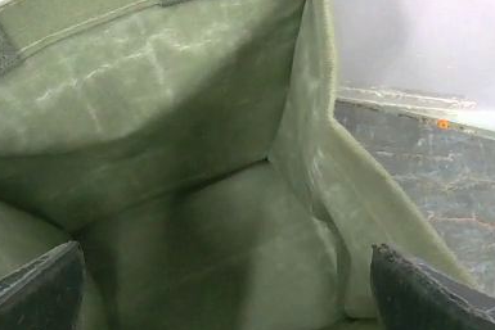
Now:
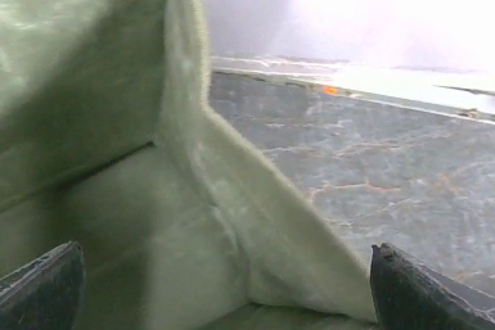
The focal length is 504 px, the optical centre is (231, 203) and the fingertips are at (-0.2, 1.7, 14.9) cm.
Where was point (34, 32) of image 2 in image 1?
[187, 53]
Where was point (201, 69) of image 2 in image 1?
[329, 87]
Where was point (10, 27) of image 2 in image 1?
[170, 47]
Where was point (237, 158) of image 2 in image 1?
[353, 164]
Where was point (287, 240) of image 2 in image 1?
[391, 242]
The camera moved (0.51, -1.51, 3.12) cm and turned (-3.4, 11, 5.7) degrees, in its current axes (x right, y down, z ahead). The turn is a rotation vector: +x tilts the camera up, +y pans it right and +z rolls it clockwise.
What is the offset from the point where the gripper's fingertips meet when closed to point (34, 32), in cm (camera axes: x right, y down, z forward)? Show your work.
Match in image 1: (187, 53)
Lens distortion: small
Without the rotation = (187, 53) rotated by (3.4, -11, -5.7) degrees = (67, 24)
Disparity in x = 67 − 34 = 33 px
Pixels from centre = 67 − 231 = -164 px
Depth = (focal length × move right − pixels from centre × move ahead) / disparity = (504 × 0.51 − (-164) × 3.12) / 33 = (257.04 − (-511.68)) / 33 = 768.72 / 33 = 23.3 cm
Right of the camera = (x − centre x) × depth / focal length = (34 − 231) × 23.3 / 504 = -9.1 cm
Down from the camera = (y − centre y) × depth / focal length = (32 − 203) × 23.3 / 504 = -7.9 cm
Offset = (right, down, depth) − fingertips = (-9.1, -7.9, 23.3) − (-0.2, 1.7, 14.9) = (-8.9, -9.6, 8.4) cm
Between the fingers? no
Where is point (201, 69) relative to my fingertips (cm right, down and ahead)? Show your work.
Match in image 1: (329, 87)
Lens distortion: small
Without the rotation = (329, 87) rotated by (3.4, -11, -5.7) degrees = (219, 53)
Disparity in x = 219 − 201 = 18 px
Pixels from centre = 219 − 231 = -12 px
Depth = (focal length × move right − pixels from centre × move ahead) / disparity = (504 × 0.51 − (-12) × 3.12) / 18 = (257.04 − (-37.44)) / 18 = 294.48 / 18 = 16.4 cm
Right of the camera = (x − centre x) × depth / focal length = (201 − 231) × 16.4 / 504 = -1.0 cm
Down from the camera = (y − centre y) × depth / focal length = (69 − 203) × 16.4 / 504 = -4.4 cm
Offset = (right, down, depth) − fingertips = (-1.0, -4.4, 16.4) − (-0.2, 1.7, 14.9) = (-0.8, -6.1, 1.5) cm
Between the fingers? no
